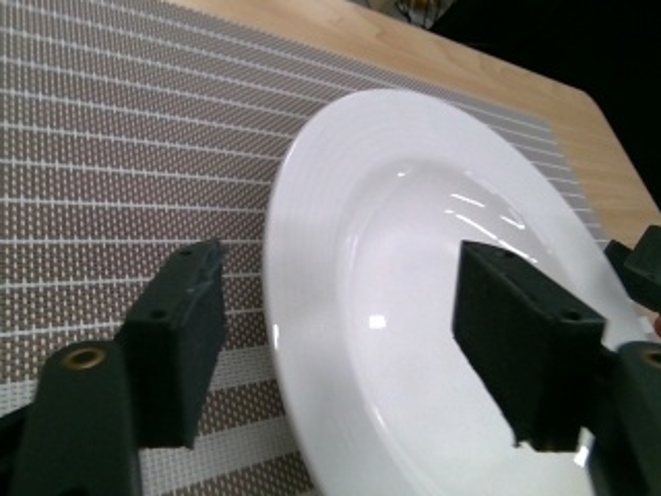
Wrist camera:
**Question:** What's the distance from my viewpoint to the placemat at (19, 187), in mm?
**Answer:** About 121 mm.

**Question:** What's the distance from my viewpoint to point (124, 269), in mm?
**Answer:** About 130 mm.

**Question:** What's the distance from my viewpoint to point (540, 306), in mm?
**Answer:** About 76 mm.

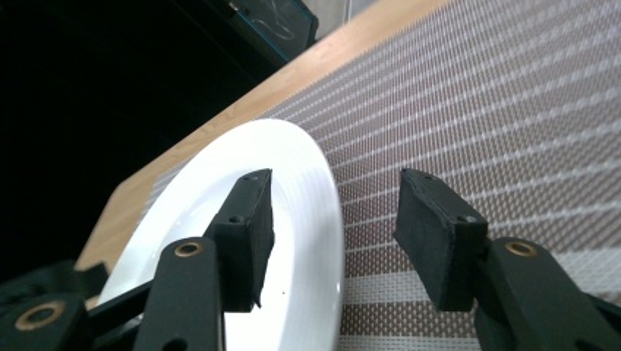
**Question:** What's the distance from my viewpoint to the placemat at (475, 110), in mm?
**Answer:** About 136 mm.

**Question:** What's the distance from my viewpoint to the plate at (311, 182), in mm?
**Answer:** About 129 mm.

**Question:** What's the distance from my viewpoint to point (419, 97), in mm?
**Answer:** About 161 mm.

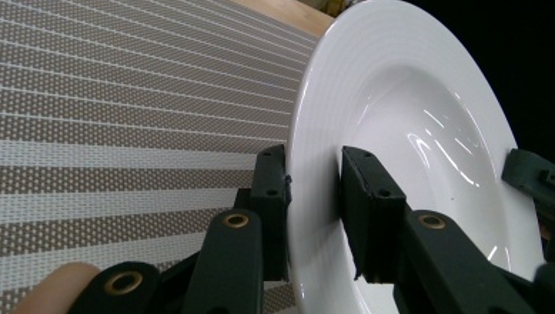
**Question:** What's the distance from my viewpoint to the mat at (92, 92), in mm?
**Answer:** About 152 mm.

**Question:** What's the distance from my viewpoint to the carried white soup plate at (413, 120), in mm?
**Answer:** About 183 mm.

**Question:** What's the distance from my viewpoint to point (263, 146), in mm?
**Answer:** About 206 mm.

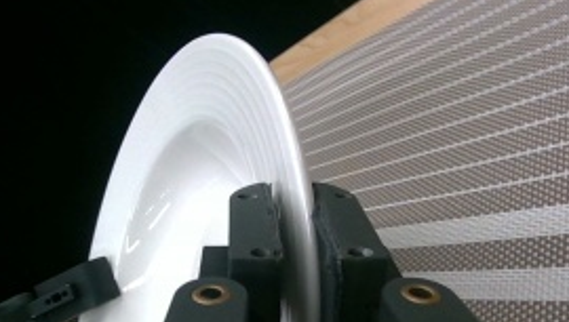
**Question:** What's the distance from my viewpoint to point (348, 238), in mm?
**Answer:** About 80 mm.

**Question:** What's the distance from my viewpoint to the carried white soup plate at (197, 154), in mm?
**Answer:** About 208 mm.

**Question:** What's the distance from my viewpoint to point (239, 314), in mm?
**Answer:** About 64 mm.

